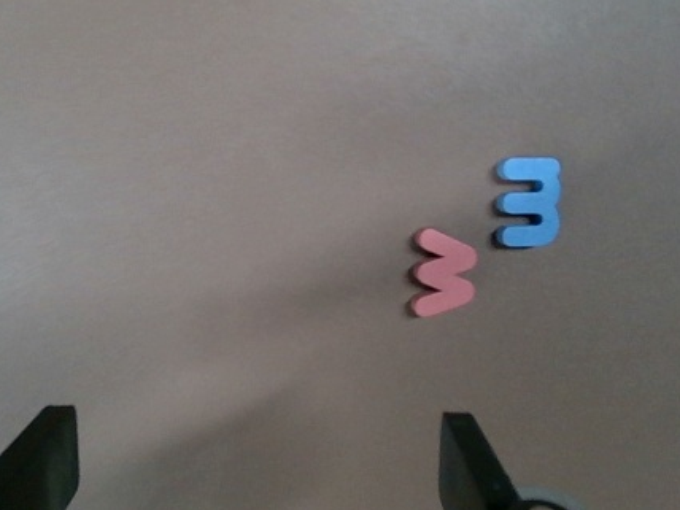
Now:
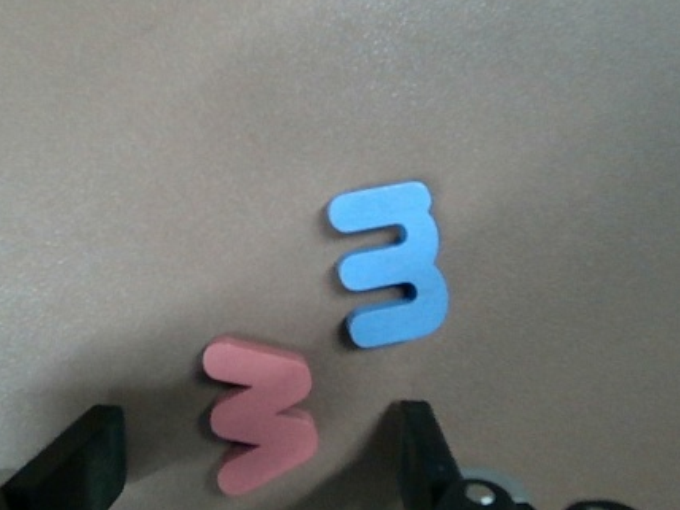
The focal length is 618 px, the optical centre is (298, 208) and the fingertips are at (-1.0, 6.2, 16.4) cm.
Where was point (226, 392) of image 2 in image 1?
[427, 258]
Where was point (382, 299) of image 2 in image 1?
[521, 220]
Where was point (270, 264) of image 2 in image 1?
[460, 191]
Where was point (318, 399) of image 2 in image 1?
[474, 272]
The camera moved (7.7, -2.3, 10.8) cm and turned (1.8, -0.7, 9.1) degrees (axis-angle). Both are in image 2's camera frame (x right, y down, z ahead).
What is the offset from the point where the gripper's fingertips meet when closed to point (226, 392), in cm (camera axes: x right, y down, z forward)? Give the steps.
In image 1: (427, 258)
Lens distortion: small
Without the rotation = (427, 258) rotated by (-1.8, 0.7, -9.1) degrees = (443, 256)
Shift in x = 443 - 226 = 217 px
Pixels from centre = 443 - 298 = 145 px
Depth = (focal length * move right - pixels from centre * move ahead) / shift = (618 * 7.7 - 145 * 10.8) / 217 = (4758.6 - 1566) / 217 = 3192.6 / 217 = 14.7 cm
Right of the camera = (x - centre x) * depth / focal length = (226 - 298) * 14.7 / 618 = -1.7 cm
Down from the camera = (y - centre y) * depth / focal length = (392 - 208) * 14.7 / 618 = 4.4 cm
Offset = (right, down, depth) - fingertips = (-1.7, 4.4, 14.7) - (-1.0, 6.2, 16.4) = (-0.7, -1.8, -1.7) cm
Would the fingertips close on that exact spot? no
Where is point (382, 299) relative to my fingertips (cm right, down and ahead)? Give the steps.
In image 1: (521, 220)
Lens distortion: small
Without the rotation = (521, 220) rotated by (-1.8, 0.7, -9.1) degrees = (530, 203)
Shift in x = 530 - 382 = 148 px
Pixels from centre = 530 - 298 = 232 px
Depth = (focal length * move right - pixels from centre * move ahead) / shift = (618 * 7.7 - 232 * 10.8) / 148 = (4758.6 - 2505.6) / 148 = 2253 / 148 = 15.2 cm
Right of the camera = (x - centre x) * depth / focal length = (382 - 298) * 15.2 / 618 = 2.1 cm
Down from the camera = (y - centre y) * depth / focal length = (299 - 208) * 15.2 / 618 = 2.2 cm
Offset = (right, down, depth) - fingertips = (2.1, 2.2, 15.2) - (-1.0, 6.2, 16.4) = (3.1, -4.0, -1.2) cm
Would the fingertips close on that exact spot? no
